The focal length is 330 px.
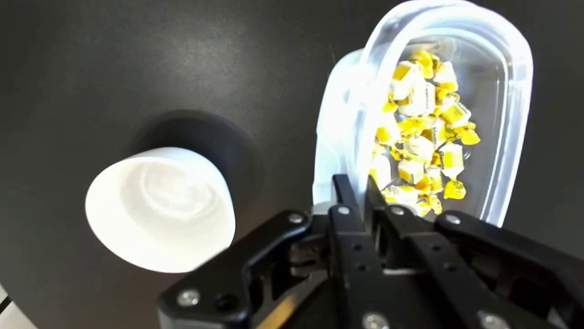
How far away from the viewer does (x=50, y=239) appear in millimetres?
501

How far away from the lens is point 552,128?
400 mm

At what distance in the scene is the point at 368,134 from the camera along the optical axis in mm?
155

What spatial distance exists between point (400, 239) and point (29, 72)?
1.453 ft

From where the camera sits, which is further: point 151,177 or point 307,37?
point 151,177

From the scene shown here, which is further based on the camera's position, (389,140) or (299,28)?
(299,28)

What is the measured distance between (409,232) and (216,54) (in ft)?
1.03

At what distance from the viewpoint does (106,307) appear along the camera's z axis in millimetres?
579

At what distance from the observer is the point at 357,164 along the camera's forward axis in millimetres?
157

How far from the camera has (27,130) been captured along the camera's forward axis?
0.41 meters

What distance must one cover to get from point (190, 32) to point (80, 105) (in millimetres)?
164

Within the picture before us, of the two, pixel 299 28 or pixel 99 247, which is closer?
pixel 299 28

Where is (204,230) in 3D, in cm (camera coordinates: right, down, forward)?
(-11.9, 8.6, 44.7)

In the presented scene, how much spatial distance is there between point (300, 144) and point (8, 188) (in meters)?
0.40

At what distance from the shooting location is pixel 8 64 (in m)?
0.37

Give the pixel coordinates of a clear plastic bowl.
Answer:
(513, 119)

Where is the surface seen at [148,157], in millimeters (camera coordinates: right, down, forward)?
(-152, -8, 351)

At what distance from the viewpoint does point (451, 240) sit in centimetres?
11.6
